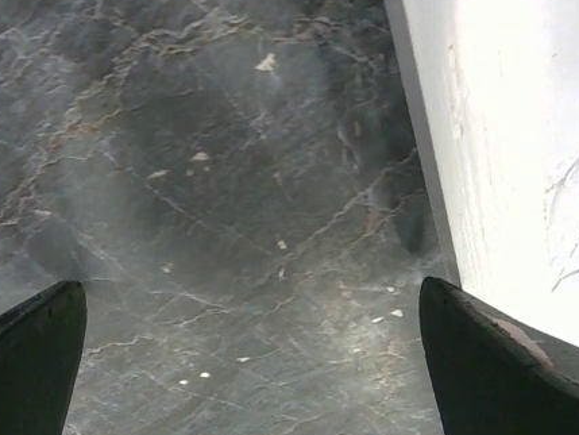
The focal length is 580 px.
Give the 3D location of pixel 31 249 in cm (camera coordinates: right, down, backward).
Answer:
(-6.5, 0.8, -14.2)

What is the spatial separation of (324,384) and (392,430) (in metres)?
0.038

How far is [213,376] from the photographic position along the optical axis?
0.179 metres

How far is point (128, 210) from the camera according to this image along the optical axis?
0.138 metres

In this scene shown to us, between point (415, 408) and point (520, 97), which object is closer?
point (520, 97)

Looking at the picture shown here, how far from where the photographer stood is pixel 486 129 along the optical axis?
13.5 cm

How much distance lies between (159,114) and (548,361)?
8.7 centimetres

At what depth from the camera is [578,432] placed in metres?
0.078

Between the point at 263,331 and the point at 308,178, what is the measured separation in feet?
0.175

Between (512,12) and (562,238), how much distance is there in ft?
0.218

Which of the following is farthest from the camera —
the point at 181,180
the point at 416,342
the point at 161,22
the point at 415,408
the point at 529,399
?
the point at 415,408

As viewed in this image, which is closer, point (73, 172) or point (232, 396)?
point (73, 172)

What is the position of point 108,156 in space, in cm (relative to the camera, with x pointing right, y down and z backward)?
(-4.1, -1.4, -12.8)

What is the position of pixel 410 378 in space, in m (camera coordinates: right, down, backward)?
(0.038, 0.052, -0.189)

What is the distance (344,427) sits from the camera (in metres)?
0.202

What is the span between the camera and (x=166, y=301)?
0.158m

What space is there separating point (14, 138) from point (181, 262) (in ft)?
0.165

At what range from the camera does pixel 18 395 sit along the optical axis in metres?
0.104

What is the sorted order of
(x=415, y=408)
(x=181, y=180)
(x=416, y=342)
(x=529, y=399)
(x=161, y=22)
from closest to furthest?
(x=529, y=399), (x=161, y=22), (x=181, y=180), (x=416, y=342), (x=415, y=408)

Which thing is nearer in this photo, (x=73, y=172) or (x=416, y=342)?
(x=73, y=172)

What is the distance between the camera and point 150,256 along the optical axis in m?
0.147

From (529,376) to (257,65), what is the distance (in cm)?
7.6

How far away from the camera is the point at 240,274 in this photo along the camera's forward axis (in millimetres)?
154
